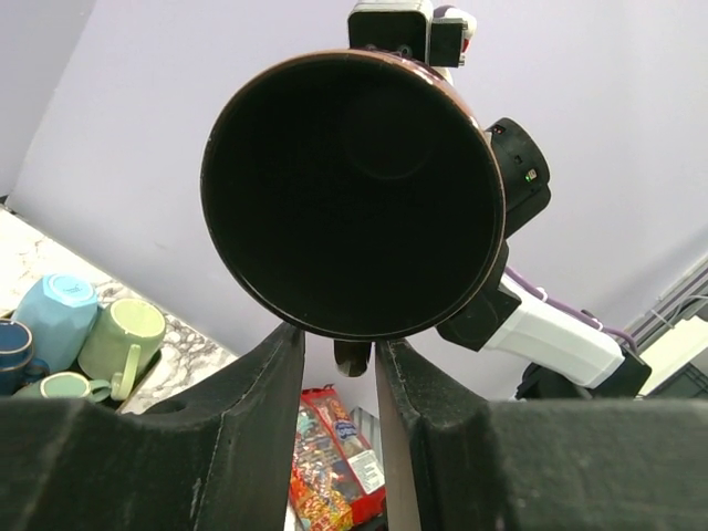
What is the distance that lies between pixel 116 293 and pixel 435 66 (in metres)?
0.679

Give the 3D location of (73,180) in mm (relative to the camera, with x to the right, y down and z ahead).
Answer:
(-490, -155, 741)

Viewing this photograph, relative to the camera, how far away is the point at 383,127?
0.479ft

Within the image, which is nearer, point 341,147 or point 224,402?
point 224,402

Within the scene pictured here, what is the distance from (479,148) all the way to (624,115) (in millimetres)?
718

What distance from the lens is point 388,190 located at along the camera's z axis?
0.512 feet

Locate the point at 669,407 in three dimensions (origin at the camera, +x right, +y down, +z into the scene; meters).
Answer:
(0.025, 0.011, 0.034)

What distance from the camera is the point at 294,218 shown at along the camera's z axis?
0.134 meters

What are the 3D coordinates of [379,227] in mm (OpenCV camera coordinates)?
(8, -15, 147)

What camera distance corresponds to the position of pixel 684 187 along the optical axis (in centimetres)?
69.3

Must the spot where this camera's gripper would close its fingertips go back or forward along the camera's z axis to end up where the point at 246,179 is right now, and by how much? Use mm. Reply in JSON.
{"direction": "back", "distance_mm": 34}

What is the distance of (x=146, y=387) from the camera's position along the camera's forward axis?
0.614 meters

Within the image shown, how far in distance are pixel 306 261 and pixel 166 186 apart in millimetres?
697

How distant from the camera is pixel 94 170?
2.405 feet

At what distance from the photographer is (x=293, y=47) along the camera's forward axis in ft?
2.144

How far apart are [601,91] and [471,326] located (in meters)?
0.516

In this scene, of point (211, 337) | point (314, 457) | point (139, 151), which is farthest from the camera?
point (211, 337)

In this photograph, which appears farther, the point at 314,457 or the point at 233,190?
the point at 314,457

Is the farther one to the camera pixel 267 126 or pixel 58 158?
pixel 58 158

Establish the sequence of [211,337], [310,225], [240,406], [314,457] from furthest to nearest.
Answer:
[211,337]
[314,457]
[310,225]
[240,406]

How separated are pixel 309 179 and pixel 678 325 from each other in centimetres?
83.2

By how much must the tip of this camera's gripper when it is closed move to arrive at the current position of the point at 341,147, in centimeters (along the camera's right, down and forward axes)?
(0.1, -6.1, 0.1)

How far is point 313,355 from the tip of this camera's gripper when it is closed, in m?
0.712

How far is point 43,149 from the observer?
28.51 inches

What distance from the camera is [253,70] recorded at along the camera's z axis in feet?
2.190

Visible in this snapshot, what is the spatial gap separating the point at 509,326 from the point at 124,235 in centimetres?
69.0

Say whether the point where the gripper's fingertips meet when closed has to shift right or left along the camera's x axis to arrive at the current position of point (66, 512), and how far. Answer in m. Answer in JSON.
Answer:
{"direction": "left", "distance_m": 0.017}
